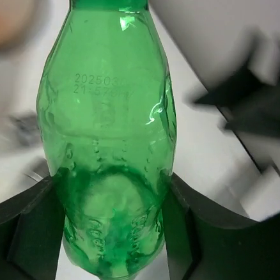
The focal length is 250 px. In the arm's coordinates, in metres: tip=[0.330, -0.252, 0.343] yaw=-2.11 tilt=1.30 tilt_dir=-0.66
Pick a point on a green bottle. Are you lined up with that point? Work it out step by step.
Green bottle: at (108, 111)
Spot straight below the gripper: (113, 173)
Error right in the picture ≈ -0.026 m
Error up in the picture ≈ 0.005 m
Picture right, in the arm's axes = (cos(yaw), sin(yaw)) = (cos(-2.11), sin(-2.11)) = (-0.513, -0.858)
Picture up, in the arm's axes = (-sin(yaw), cos(yaw)) = (0.858, -0.513)
Move = error right × picture right + error up × picture up = -0.026 × (-0.513, -0.858) + 0.005 × (0.858, -0.513) = (0.018, 0.020) m
Goal = tip + move = (0.330, -0.252) + (0.018, 0.020) = (0.348, -0.232) m
Length of the move = √(0.018² + 0.020²) = 0.027 m
Lined up (within 0.02 m)? 0.027 ≥ 0.02, so no
